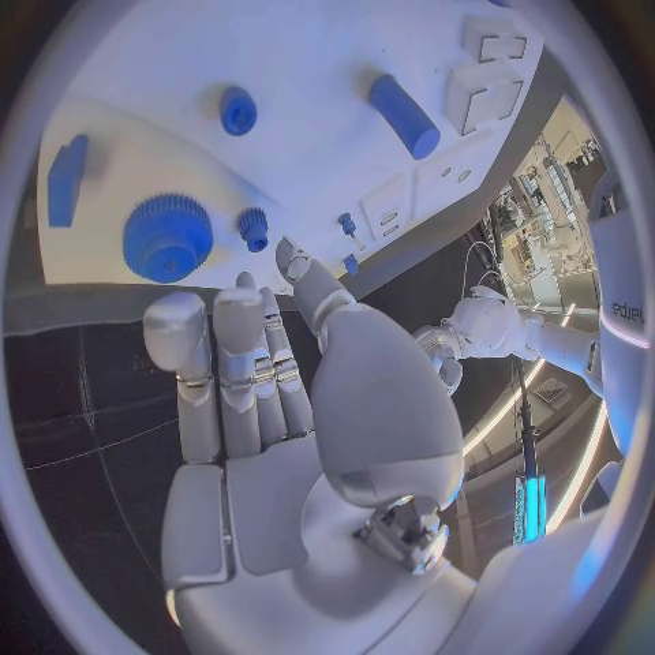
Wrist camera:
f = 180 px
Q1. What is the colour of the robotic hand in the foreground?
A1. The robotic hand is light grey.

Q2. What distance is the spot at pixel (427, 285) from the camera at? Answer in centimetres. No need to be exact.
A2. roughly 71 centimetres

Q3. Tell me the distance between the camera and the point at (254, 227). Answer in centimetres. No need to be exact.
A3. roughly 12 centimetres

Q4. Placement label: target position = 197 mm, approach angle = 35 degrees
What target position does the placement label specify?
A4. 197 mm

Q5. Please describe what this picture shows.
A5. The picture shows a robotic hand reaching towards a white surface that holds several blue parts, including toothed wheels and a cylinder, with another robotic hand and an indoor area visible to the right.

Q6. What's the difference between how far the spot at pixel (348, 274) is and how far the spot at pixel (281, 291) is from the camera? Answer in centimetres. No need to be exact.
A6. roughly 9 centimetres

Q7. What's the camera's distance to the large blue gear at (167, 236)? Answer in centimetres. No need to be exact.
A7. roughly 8 centimetres

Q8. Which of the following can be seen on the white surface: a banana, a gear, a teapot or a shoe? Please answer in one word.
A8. Gear

